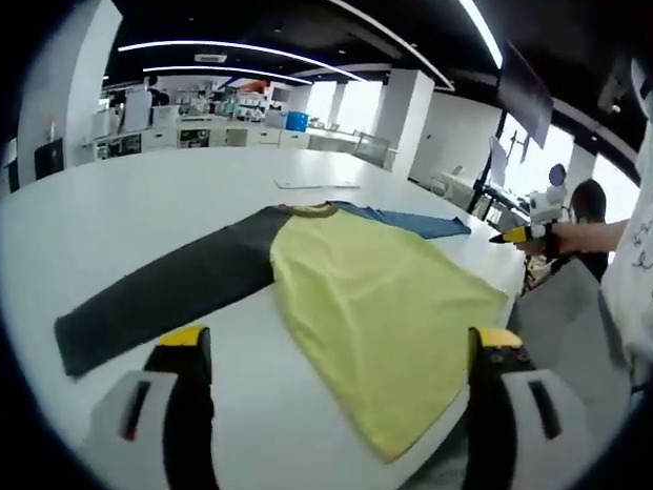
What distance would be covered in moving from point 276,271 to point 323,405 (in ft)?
0.542

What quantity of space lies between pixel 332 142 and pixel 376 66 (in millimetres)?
3051

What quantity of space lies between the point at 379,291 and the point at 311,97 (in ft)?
25.416

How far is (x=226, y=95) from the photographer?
457.3 cm

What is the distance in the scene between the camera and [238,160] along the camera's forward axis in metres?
0.750

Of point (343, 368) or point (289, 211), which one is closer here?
point (343, 368)

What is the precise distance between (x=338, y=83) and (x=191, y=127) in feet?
18.426

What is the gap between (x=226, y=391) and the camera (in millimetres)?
142

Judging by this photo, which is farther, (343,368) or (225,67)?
(225,67)

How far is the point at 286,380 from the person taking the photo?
168mm

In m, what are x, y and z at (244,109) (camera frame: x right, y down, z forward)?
(-2.311, -3.673, 4.978)

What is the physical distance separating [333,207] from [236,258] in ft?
0.892

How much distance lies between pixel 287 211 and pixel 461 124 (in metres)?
5.480

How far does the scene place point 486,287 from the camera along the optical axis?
345 mm

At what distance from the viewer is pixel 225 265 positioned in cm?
27.2

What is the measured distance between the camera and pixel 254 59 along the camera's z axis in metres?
4.494

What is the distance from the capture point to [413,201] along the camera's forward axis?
0.737 metres

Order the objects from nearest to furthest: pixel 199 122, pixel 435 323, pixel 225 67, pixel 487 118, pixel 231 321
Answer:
pixel 231 321, pixel 435 323, pixel 199 122, pixel 487 118, pixel 225 67

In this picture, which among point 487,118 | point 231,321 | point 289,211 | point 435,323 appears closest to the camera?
point 231,321

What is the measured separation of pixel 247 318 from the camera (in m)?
0.217

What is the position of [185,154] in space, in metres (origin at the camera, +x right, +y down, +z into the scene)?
(-0.603, -0.375, 0.742)

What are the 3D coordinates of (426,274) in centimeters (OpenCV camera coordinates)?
(17.0, 5.3, 35.1)

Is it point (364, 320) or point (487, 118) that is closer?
point (364, 320)
